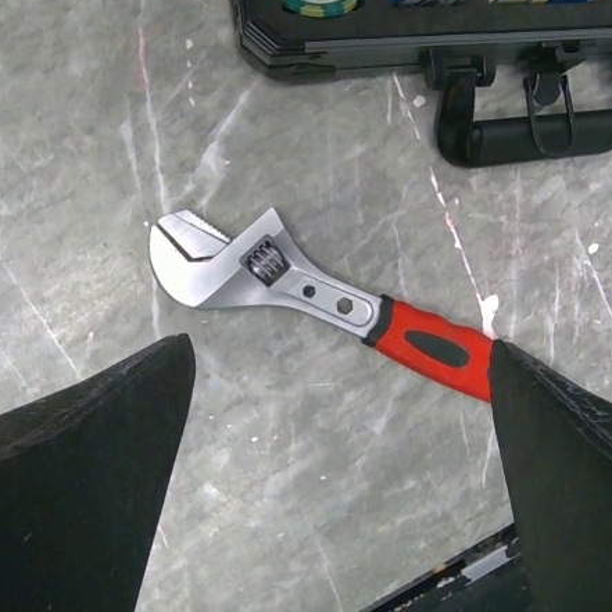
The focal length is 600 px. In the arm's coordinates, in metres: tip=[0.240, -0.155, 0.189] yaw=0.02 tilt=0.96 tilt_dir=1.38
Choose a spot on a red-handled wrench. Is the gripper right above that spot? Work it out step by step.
Red-handled wrench: pixel (219, 272)
Where the gripper would land: (257, 327)
Offset right in the picture ≈ -0.020 m
Offset up in the picture ≈ 0.028 m
Picture right, in the arm's axes = (cos(yaw), sin(yaw)) = (cos(0.02), sin(0.02)) = (1.000, 0.020)
Picture up, in the arm's axes = (-sin(yaw), cos(yaw)) = (-0.020, 1.000)
Move = offset right × picture right + offset up × picture up = -0.020 × (1.000, 0.020) + 0.028 × (-0.020, 1.000) = (-0.021, 0.028) m
New position = tip + move = (0.240, -0.155) + (-0.021, 0.028) = (0.219, -0.127) m
Distance to move = √((-0.021)² + 0.028²) = 0.035 m
Lined up (within 0.02 m)? 0.035 ≥ 0.02, so no
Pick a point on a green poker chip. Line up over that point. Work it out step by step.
Green poker chip: pixel (333, 7)
Where the gripper would land: (257, 327)
Offset right in the picture ≈ 0.025 m
Offset up in the picture ≈ 0.150 m
Picture right, in the arm's axes = (cos(yaw), sin(yaw)) = (cos(0.02), sin(0.02)) = (1.000, 0.020)
Picture up, in the arm's axes = (-sin(yaw), cos(yaw)) = (-0.020, 1.000)
Move = offset right × picture right + offset up × picture up = 0.025 × (1.000, 0.020) + 0.150 × (-0.020, 1.000) = (0.022, 0.150) m
New position = tip + move = (0.240, -0.155) + (0.022, 0.150) = (0.262, -0.005) m
Distance to move = √(0.022² + 0.150²) = 0.152 m
Lined up before the move (within 0.02 m)? 0.152 ≥ 0.02, so no
